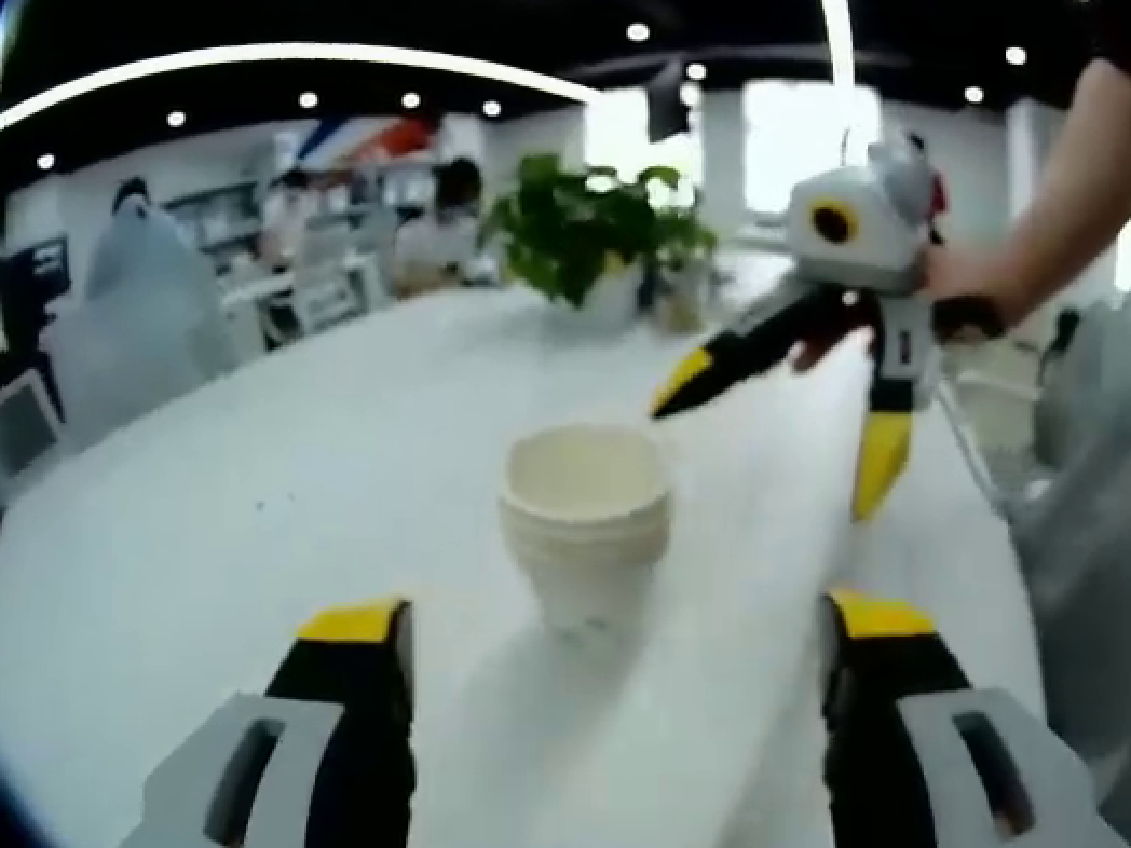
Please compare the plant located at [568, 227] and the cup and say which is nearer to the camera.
the cup
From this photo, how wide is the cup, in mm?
70 mm
